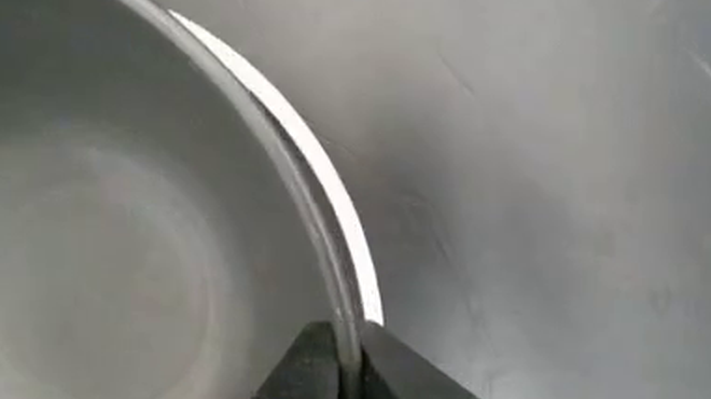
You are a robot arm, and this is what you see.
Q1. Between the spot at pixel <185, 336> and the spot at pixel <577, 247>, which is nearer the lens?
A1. the spot at pixel <185, 336>

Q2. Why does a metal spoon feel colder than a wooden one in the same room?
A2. Metal conducts heat away from your hand faster than wood does.

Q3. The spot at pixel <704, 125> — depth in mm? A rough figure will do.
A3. around 180 mm

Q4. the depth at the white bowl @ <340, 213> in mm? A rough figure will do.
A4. around 186 mm

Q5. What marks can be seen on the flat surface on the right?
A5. The grey surface has faint, thin scratches and some smudgy, cloudy patches.

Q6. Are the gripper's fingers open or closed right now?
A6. Closed on the rim

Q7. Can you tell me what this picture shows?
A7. A close-up view of dark gripper fingertips at the rim of a round grey metal-looking bowl, with a bright white curved edge beside it and a scuffed grey surface around it.

